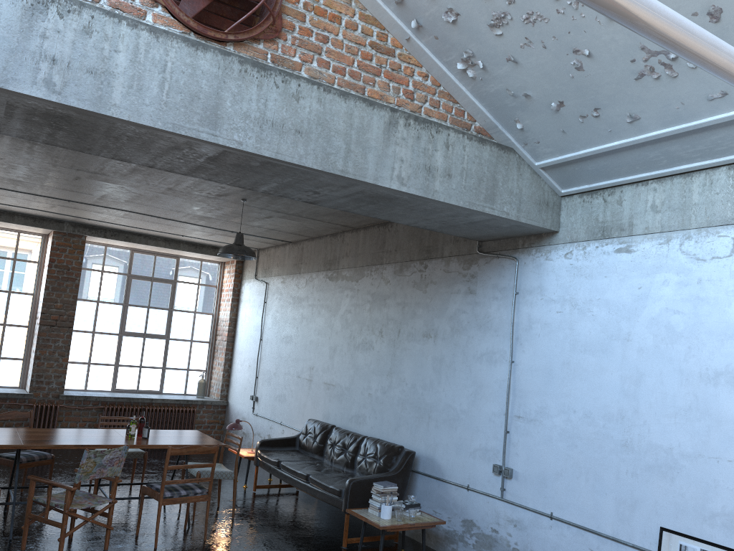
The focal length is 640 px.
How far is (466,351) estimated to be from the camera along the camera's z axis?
7039 millimetres

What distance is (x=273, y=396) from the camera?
11090 mm

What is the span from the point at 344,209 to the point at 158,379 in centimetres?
846

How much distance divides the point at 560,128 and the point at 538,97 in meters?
0.37

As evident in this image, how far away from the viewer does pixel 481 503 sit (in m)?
6.53

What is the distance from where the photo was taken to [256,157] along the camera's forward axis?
4.60 meters

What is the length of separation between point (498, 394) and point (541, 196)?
6.78 feet

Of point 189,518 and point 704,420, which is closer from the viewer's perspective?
point 704,420

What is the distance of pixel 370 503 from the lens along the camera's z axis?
261 inches

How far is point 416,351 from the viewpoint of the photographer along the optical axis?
308 inches

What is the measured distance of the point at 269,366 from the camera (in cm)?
1139

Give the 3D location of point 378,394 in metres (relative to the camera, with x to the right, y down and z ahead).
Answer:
(0.15, 1.56, 8.38)

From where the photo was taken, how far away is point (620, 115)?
4.95 m

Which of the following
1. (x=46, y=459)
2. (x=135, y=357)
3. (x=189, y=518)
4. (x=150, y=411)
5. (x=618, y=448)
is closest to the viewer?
(x=618, y=448)

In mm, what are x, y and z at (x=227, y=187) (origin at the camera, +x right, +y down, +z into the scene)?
(-1680, -1058, 7661)

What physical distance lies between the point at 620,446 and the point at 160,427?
9240 millimetres

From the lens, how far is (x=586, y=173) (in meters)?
5.74

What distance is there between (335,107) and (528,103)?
1.66m

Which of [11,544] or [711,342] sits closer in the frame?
[711,342]

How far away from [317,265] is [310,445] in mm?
2954

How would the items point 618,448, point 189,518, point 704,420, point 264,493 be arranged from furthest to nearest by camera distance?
point 264,493, point 189,518, point 618,448, point 704,420

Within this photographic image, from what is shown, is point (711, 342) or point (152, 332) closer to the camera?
point (711, 342)

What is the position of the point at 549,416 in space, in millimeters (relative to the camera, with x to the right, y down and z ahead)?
(1708, 1319, 5953)
